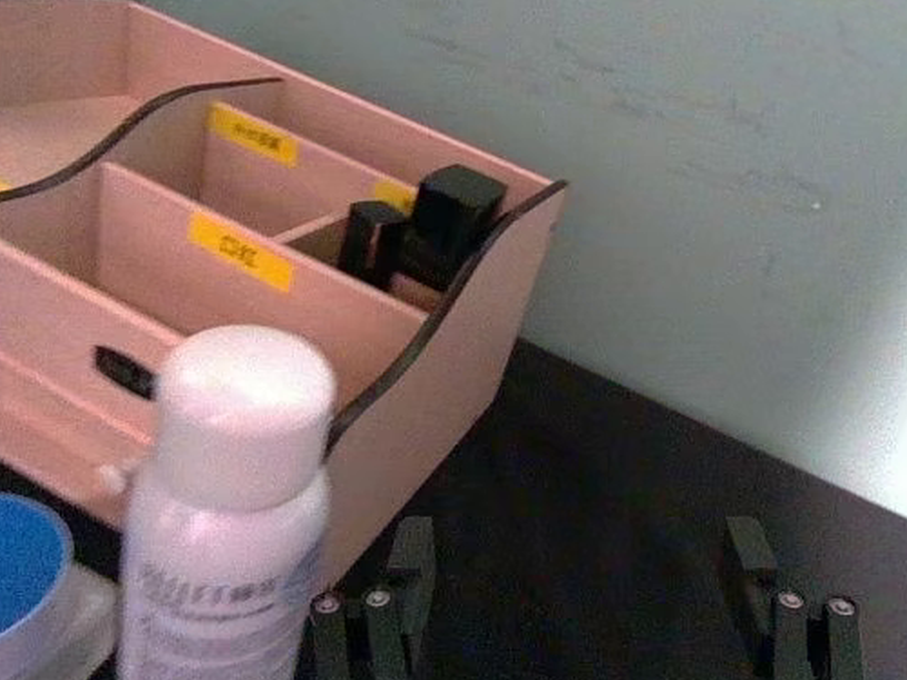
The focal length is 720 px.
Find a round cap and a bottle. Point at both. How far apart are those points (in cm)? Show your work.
Round cap: pixel (245, 390), depth ≈ 14.2 cm
Bottle: pixel (229, 495), depth ≈ 14.5 cm
Offset across the image ≈ 2.2 cm
Depth offset = 14.5 - 14.2 = 0.3 cm
Straight-line distance = √(offset across the image² + depth offset²) = √(2.2² + 0.3²) = 2.2 cm
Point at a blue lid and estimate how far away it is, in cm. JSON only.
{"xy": [19, 541], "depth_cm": 19.6}
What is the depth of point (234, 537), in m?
0.149
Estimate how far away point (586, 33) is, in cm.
41.3
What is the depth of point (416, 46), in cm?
44.9
